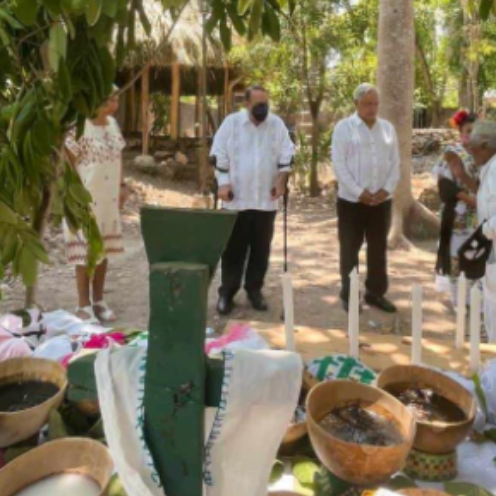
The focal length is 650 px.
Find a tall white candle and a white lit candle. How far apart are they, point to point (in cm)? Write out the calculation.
Tall white candle: at (476, 326), depth ≈ 118.7 cm
White lit candle: at (354, 314), depth ≈ 123.6 cm
Difference across the image ≈ 22.0 cm
Depth difference = 123.6 - 118.7 = 4.9 cm
Distance = sqrt(difference across the image^2 + depth difference^2) = sqrt(22.0^2 + 4.9^2) = 22.5 cm
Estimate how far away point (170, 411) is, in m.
0.583
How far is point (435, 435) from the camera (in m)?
0.847
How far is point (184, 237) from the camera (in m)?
0.574
